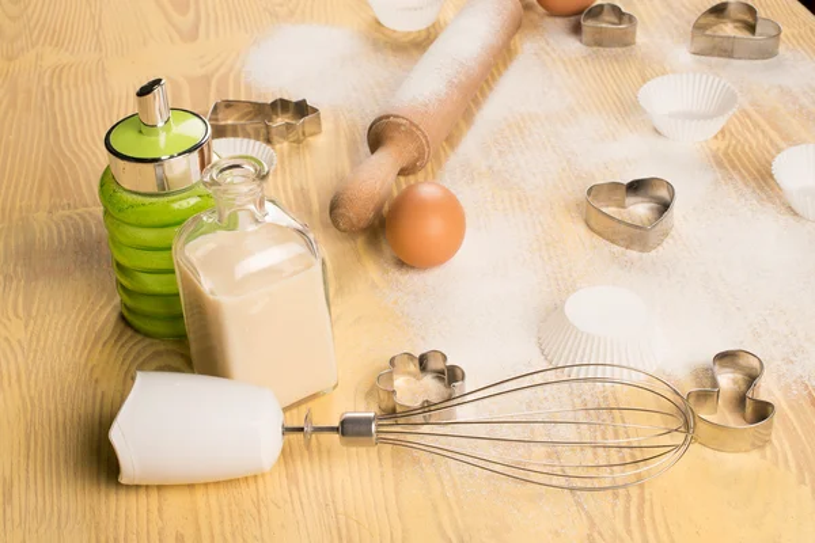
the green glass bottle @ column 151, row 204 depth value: 832 mm
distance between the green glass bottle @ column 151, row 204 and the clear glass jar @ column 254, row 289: 82 mm
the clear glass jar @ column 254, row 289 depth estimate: 792 mm
